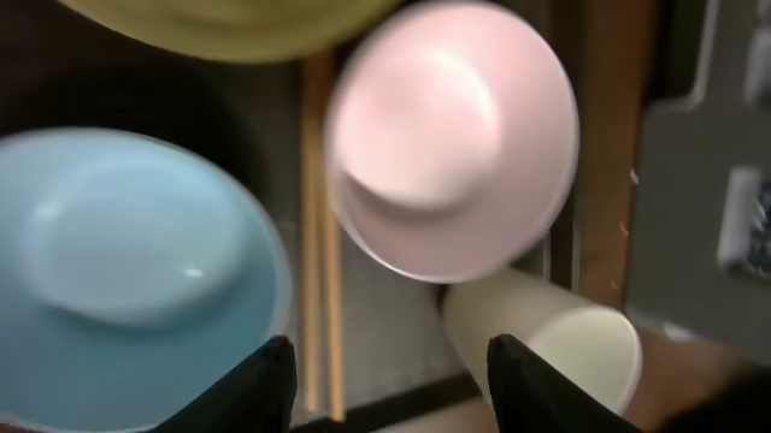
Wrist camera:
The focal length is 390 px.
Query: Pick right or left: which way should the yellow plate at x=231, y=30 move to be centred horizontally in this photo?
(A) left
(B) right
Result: B
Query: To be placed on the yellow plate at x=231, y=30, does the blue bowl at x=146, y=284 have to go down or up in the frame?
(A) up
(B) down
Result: A
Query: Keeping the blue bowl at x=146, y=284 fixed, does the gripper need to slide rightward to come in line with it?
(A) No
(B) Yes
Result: A
